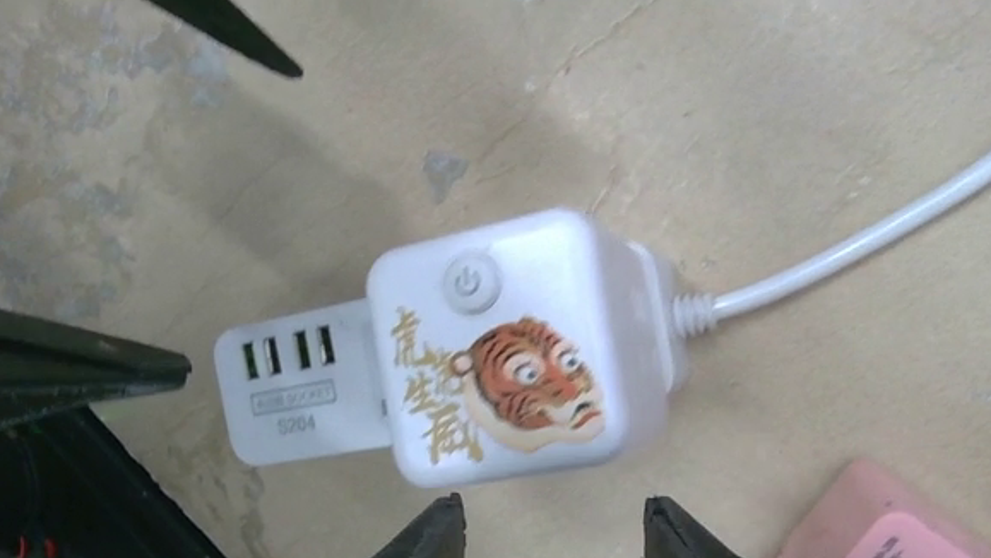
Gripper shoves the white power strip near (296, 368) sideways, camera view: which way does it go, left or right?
left

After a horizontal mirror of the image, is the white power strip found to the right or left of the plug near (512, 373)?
right

